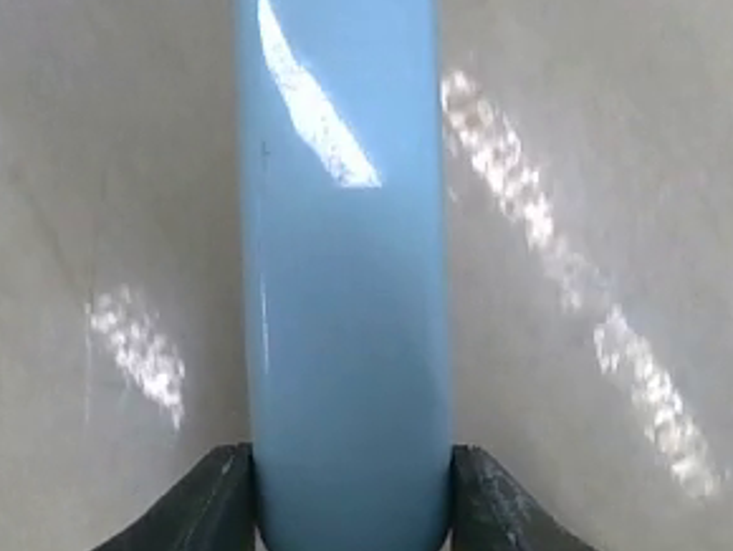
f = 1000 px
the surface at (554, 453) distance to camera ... 18.7 cm
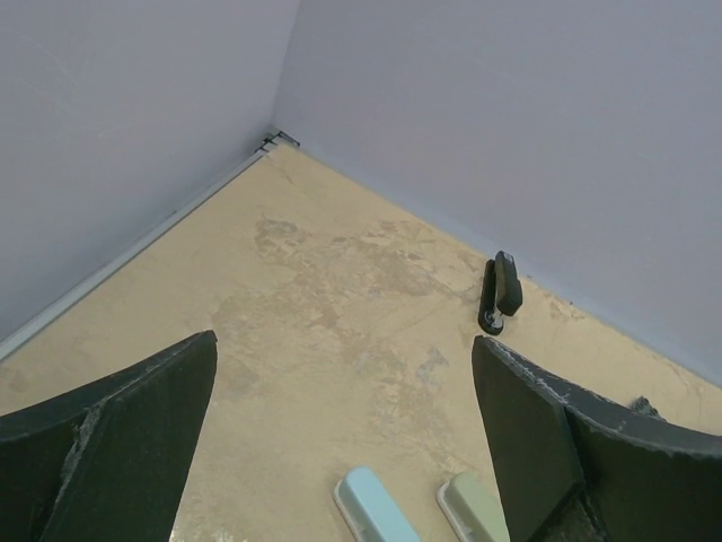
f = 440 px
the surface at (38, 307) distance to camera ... 40.3 cm
